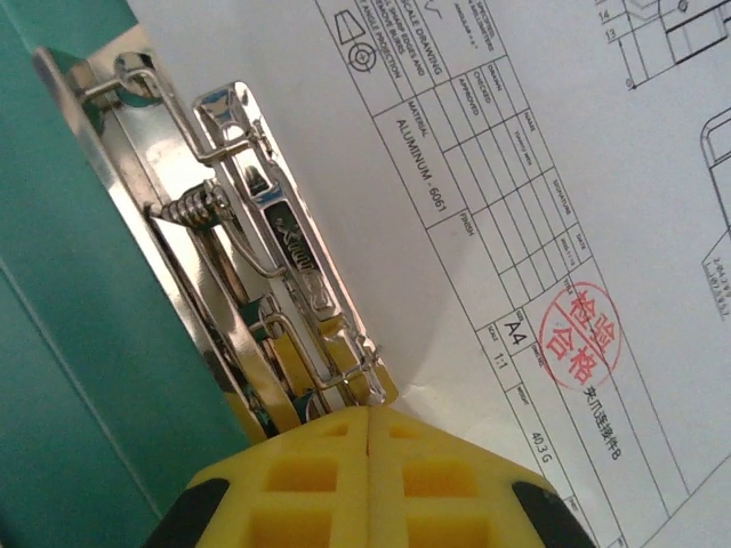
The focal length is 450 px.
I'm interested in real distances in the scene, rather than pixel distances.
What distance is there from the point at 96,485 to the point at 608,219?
0.118 metres

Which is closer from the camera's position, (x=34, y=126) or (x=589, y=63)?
(x=34, y=126)

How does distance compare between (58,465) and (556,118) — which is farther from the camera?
(556,118)

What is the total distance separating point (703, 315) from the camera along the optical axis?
0.114m

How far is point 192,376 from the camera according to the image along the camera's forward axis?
0.268 feet

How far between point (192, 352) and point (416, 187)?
0.053 m

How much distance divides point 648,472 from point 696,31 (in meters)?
0.109

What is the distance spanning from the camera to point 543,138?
0.321 ft

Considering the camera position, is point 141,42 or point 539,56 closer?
point 141,42

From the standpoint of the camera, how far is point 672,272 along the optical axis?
11.0 centimetres

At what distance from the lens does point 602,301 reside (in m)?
0.105

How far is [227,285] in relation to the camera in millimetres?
79

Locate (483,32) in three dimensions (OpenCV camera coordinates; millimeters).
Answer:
(25, -50, 92)

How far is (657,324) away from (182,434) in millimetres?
111

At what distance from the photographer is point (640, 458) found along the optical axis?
0.364 feet

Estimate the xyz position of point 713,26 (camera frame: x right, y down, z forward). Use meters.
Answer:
(0.085, -0.060, 0.109)

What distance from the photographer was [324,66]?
84mm

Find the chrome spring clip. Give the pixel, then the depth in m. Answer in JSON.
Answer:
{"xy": [263, 241], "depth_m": 0.080}

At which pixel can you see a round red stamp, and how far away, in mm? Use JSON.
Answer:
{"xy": [583, 333], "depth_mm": 104}
